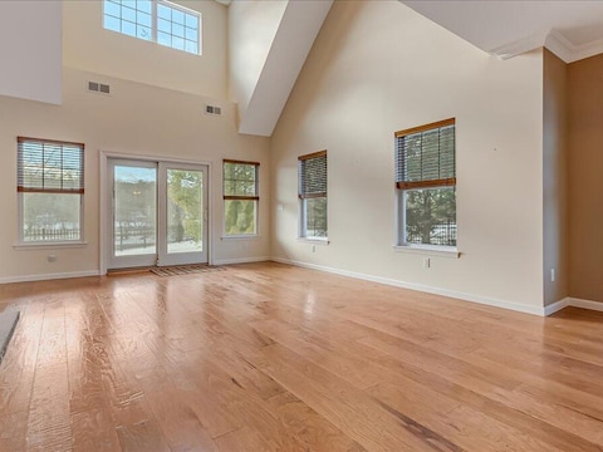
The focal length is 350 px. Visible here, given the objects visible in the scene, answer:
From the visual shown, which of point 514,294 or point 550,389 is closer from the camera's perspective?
point 550,389

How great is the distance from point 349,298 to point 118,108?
16.0ft

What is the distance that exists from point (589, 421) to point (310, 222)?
5.13 m

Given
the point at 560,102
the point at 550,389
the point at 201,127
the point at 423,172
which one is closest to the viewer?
the point at 550,389

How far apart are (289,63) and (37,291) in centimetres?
514

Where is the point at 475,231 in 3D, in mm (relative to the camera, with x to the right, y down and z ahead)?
(1938, 61, 3791)

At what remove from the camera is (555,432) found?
59.3 inches

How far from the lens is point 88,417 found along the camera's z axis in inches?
67.8

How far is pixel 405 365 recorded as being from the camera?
7.27 feet

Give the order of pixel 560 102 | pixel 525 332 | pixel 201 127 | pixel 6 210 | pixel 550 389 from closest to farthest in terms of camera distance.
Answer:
1. pixel 550 389
2. pixel 525 332
3. pixel 560 102
4. pixel 6 210
5. pixel 201 127

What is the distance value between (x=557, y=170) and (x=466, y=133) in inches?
38.0

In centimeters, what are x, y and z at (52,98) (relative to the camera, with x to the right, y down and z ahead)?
(-365, -188, 532)

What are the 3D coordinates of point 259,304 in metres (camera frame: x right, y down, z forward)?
(-0.45, 0.85, 3.83)

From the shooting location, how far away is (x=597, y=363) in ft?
7.18

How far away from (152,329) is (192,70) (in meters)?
5.70

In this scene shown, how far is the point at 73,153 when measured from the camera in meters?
5.62

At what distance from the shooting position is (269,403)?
1.81 metres

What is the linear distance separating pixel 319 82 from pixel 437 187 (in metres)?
3.01

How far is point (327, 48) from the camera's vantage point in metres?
5.87

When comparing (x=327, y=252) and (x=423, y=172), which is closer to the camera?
(x=423, y=172)

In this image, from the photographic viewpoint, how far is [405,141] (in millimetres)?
4574

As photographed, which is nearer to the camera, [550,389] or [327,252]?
[550,389]

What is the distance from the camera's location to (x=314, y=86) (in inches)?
242
